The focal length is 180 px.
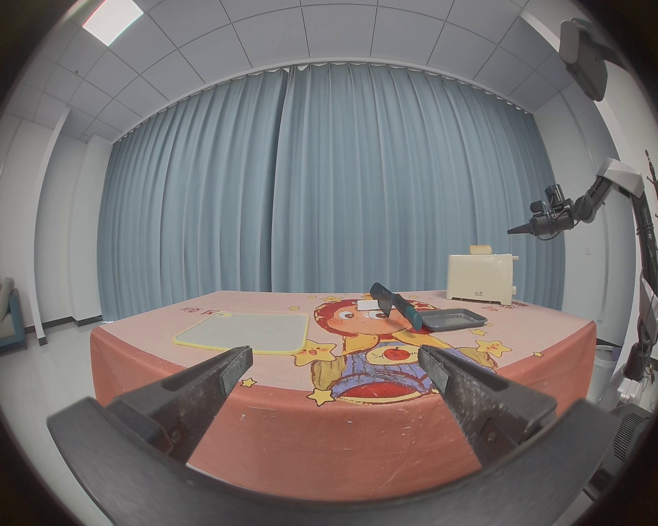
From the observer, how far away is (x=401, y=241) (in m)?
1.193

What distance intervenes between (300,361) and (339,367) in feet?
0.185

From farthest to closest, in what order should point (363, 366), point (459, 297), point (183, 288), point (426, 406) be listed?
point (183, 288), point (459, 297), point (363, 366), point (426, 406)

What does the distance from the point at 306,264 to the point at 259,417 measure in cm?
107.5

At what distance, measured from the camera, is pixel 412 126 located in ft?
3.760

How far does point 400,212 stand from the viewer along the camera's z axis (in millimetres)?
1182

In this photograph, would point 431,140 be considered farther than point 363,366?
Yes

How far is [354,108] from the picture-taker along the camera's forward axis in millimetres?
1165

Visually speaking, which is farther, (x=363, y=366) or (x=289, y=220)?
(x=289, y=220)

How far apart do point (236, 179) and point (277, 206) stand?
45.5 centimetres

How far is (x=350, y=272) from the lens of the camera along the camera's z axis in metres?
1.208

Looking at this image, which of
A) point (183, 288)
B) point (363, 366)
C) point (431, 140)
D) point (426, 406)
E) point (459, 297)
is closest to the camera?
point (426, 406)

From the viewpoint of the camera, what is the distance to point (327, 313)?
0.464 m

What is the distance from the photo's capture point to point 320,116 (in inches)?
46.51

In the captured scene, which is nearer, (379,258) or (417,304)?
(417,304)

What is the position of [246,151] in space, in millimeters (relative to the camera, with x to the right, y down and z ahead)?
(-651, -884, 1191)

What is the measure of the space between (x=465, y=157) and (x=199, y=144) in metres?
2.373

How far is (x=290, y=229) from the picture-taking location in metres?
1.215

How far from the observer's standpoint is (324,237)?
3.959ft

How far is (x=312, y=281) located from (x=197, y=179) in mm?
1336

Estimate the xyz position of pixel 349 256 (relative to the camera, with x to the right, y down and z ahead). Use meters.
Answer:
(0.139, -0.044, 1.203)

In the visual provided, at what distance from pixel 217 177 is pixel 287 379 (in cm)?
160.0

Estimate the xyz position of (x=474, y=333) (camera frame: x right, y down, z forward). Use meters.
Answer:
(0.281, 0.137, 0.273)
